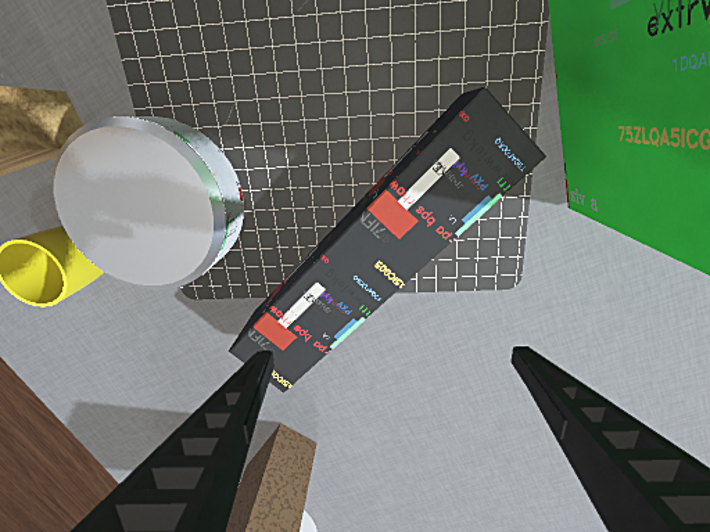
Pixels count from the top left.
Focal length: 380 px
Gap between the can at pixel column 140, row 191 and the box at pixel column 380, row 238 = 3.5 cm
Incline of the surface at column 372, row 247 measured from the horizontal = 0 deg
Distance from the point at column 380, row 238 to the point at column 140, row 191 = 11.4 cm
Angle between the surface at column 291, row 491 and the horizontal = 90 deg
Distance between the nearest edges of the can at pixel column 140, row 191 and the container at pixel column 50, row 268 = 0.9 cm
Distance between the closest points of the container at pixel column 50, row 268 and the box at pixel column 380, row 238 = 9.0 cm
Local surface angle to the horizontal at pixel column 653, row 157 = 90 deg
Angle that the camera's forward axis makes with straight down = 22 deg
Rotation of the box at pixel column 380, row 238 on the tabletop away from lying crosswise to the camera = 47 deg
